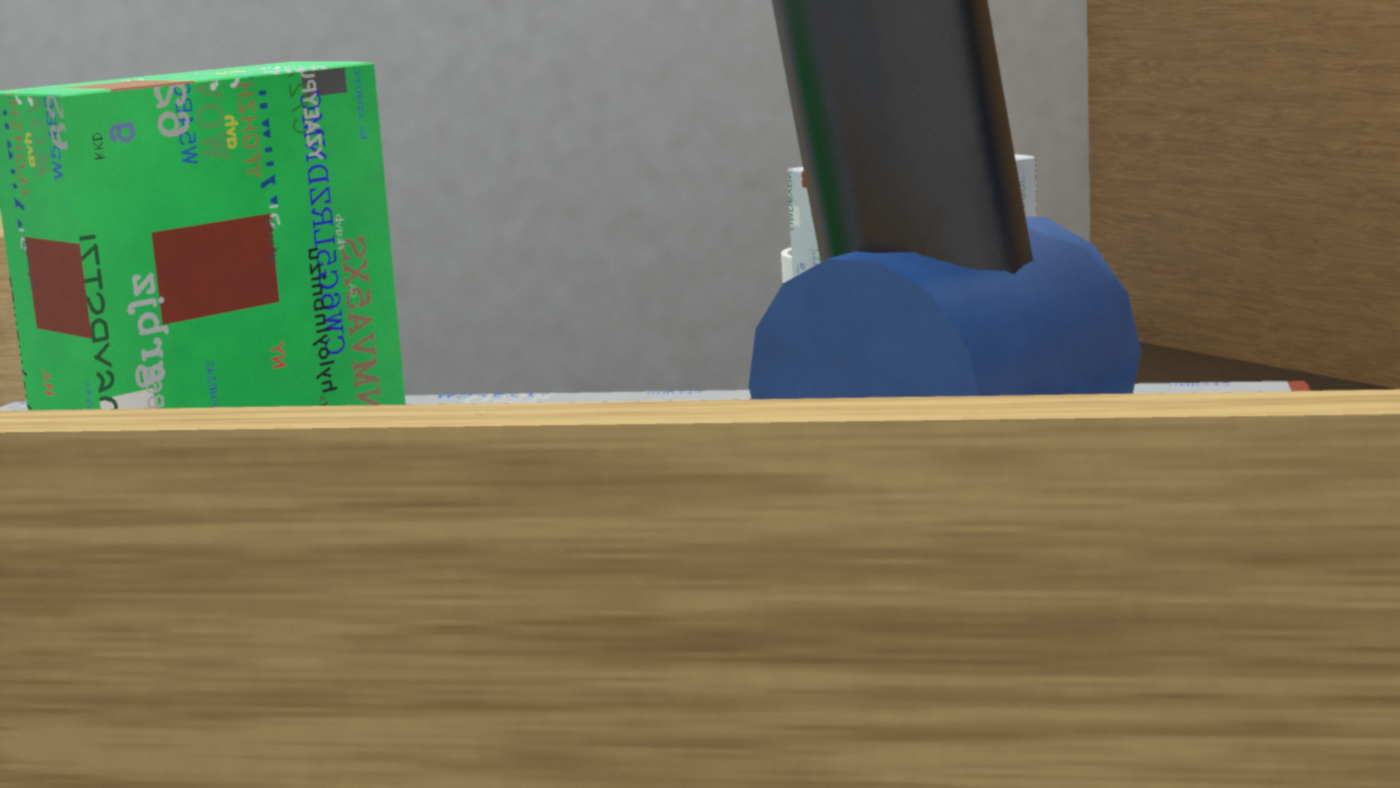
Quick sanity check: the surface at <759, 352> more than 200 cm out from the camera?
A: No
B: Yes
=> A
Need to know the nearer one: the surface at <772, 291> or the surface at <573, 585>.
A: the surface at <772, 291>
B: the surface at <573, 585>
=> B
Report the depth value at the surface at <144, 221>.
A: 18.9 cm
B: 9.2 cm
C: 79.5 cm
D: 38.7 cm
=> C
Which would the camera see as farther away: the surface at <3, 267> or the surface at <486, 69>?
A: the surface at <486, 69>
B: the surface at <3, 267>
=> A
